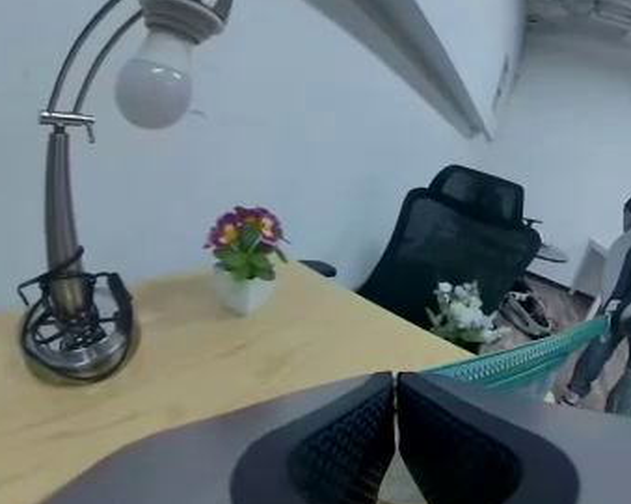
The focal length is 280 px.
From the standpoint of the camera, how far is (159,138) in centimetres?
53.7

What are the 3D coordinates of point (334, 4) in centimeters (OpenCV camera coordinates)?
(1.1, -72.2, 66.2)

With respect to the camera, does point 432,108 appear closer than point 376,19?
No

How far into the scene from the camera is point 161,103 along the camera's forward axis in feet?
0.512

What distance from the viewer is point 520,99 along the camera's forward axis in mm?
2510

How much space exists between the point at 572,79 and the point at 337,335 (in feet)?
13.102

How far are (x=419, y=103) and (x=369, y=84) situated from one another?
1.760 ft

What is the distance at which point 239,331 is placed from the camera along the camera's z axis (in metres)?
0.397

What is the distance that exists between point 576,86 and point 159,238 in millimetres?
4104

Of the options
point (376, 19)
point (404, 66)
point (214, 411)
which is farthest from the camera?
point (404, 66)

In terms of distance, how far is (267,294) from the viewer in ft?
1.466

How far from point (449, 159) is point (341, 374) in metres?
2.309

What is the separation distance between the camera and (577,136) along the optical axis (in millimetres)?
2179

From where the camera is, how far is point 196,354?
1.125 feet

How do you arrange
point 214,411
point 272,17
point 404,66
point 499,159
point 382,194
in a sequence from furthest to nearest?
1. point 499,159
2. point 382,194
3. point 404,66
4. point 272,17
5. point 214,411

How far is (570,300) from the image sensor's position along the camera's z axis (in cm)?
240.2

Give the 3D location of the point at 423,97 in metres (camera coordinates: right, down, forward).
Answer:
(0.560, -0.863, 1.335)

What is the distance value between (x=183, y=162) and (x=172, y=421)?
1.681 feet

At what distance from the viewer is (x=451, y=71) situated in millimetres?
1173

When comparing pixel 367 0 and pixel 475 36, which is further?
pixel 475 36

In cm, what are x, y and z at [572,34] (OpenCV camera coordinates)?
(293.6, -271.3, 189.4)

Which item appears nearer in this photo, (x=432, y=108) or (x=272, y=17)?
(x=272, y=17)

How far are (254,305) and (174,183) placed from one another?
360mm
